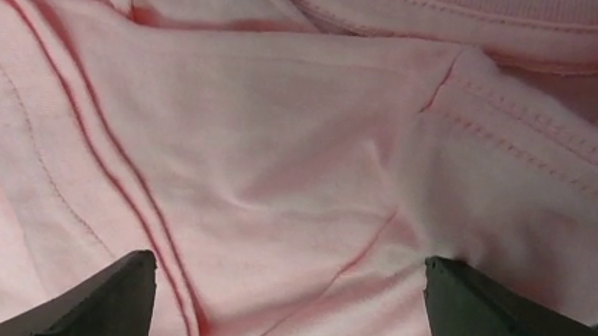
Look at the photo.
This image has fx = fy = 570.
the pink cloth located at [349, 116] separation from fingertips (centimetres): 4
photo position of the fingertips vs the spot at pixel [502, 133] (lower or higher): lower
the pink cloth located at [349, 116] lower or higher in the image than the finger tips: higher
